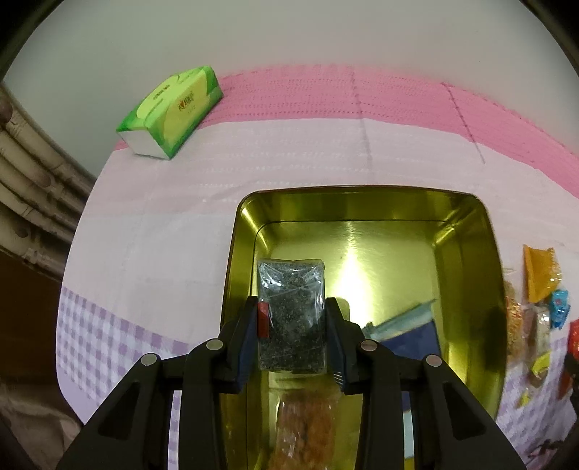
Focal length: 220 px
Query: What's the distance from my viewpoint to the orange-brown snack at x=308, y=427? (in millimetres) Return JSON.
Result: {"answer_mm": 106}
Query: Where in the image can you see the open gold tin? Return JSON.
Result: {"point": [362, 213]}
Query: What depth does the camera see the spot at x=107, y=287 at? (in millimetres) Return JSON.
Result: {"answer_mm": 183}
Query: Locate the green tissue pack and estimate the distance from the camera (millimetres). Return JSON.
Result: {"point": [170, 112], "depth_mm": 198}
